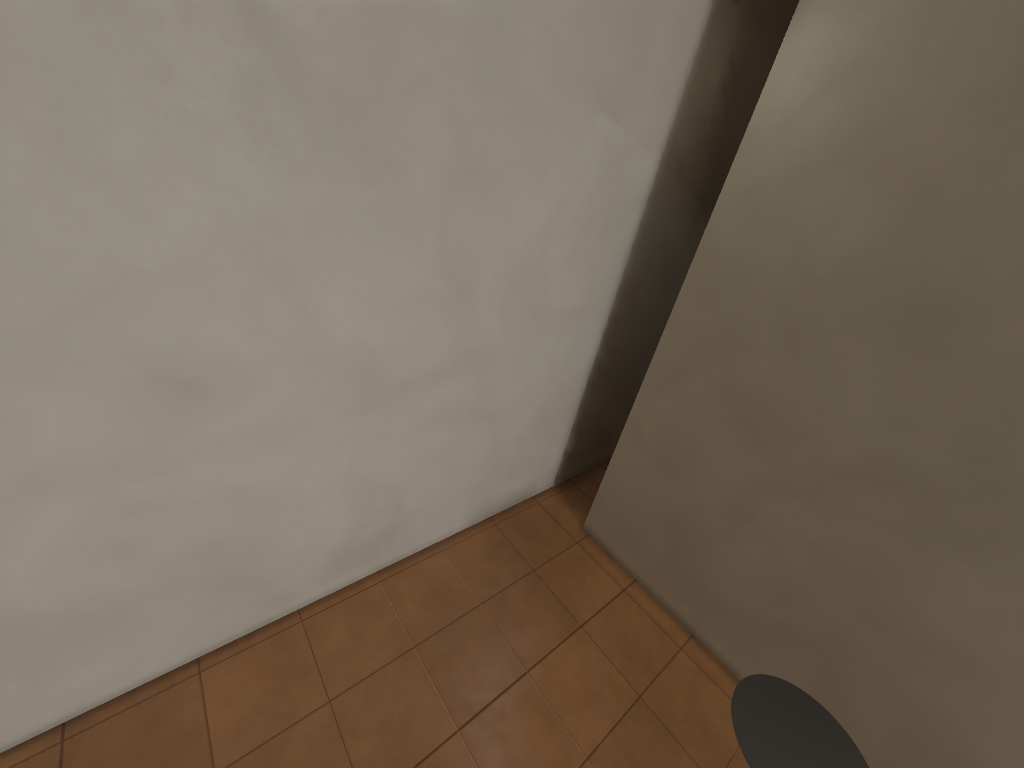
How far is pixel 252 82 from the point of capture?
0.725 m

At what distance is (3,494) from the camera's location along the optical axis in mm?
793

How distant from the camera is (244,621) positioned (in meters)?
1.359

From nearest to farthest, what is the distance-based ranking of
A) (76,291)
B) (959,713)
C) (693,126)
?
(76,291)
(959,713)
(693,126)

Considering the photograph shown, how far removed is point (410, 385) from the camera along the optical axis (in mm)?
1302

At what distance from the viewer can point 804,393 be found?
1.252 metres

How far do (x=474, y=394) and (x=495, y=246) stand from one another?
0.551 metres

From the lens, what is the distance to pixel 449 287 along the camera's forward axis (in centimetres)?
120.9

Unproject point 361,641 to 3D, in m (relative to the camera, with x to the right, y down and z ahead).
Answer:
(-0.544, 0.932, 1.447)

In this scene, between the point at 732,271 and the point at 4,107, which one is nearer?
the point at 4,107

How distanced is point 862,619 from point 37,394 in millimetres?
2159

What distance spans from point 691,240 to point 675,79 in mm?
749

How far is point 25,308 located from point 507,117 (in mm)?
1072

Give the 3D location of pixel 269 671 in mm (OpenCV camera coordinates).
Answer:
(-799, 947, 1317)

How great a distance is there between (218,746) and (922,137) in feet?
8.085

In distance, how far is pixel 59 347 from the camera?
739 mm

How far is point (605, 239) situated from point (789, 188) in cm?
58.7

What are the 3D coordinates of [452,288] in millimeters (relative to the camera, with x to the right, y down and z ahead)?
(-181, -291, 1218)

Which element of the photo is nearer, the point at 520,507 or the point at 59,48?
the point at 59,48

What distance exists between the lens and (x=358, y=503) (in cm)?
142.0

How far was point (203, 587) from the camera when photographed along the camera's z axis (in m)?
1.190

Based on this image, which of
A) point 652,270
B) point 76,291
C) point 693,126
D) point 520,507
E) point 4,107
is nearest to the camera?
point 4,107

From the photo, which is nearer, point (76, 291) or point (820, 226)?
point (76, 291)
